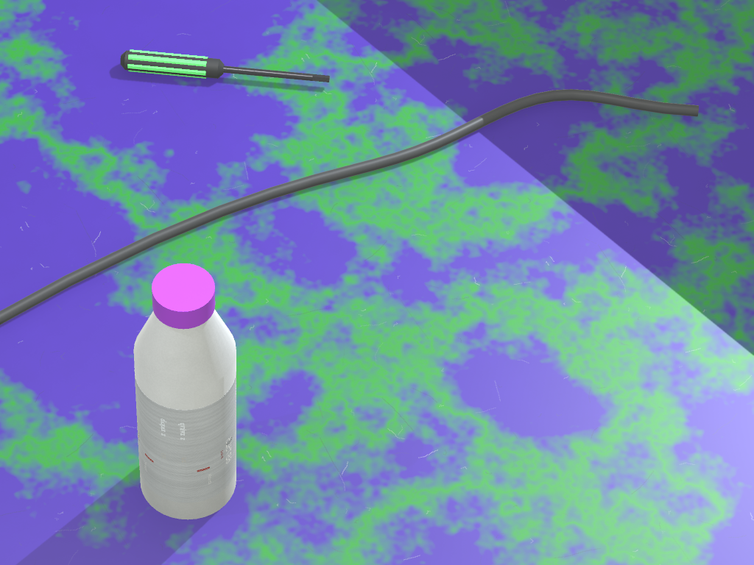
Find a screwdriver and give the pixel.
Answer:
(198, 66)

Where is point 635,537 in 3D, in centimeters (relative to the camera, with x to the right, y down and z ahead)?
(13.4, 13.2, 132.4)

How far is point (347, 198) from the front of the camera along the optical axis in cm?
146.7

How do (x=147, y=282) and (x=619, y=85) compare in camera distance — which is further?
(x=619, y=85)

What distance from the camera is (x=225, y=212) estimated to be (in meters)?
1.450

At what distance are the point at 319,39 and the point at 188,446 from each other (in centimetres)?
36.5

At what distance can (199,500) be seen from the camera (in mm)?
1309

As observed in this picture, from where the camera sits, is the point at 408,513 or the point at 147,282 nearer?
the point at 408,513

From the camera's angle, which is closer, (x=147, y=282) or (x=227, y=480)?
(x=227, y=480)

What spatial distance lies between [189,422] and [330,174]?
25.9cm

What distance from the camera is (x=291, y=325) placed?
4.611 feet

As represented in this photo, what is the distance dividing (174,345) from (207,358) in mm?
18

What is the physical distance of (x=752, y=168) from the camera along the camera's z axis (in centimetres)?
149.5

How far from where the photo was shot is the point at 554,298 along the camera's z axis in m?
1.426

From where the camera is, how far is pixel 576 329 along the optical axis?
55.60 inches

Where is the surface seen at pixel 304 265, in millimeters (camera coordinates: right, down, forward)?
(-41, -9, 1433)

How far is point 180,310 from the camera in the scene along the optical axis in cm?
120.6

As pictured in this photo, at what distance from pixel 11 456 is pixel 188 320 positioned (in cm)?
18.1
